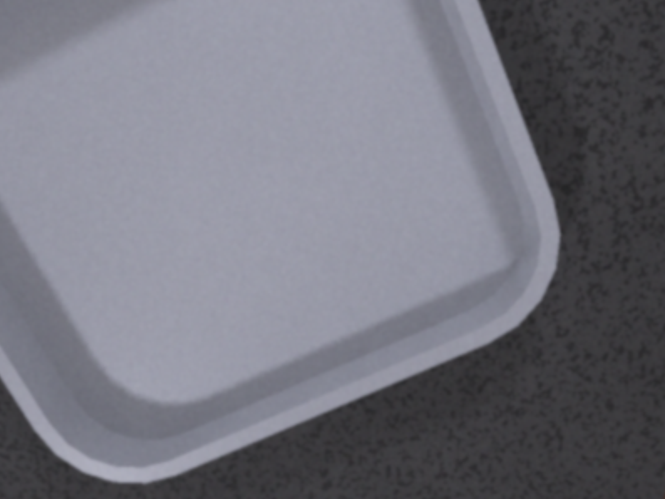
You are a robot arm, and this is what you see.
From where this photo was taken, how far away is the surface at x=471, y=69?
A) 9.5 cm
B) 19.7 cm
B) 19.7 cm
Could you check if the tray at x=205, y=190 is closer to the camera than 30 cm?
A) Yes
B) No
A) Yes
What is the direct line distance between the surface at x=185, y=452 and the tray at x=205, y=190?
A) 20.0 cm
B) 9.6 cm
B) 9.6 cm
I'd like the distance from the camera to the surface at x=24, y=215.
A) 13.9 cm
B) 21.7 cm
B) 21.7 cm
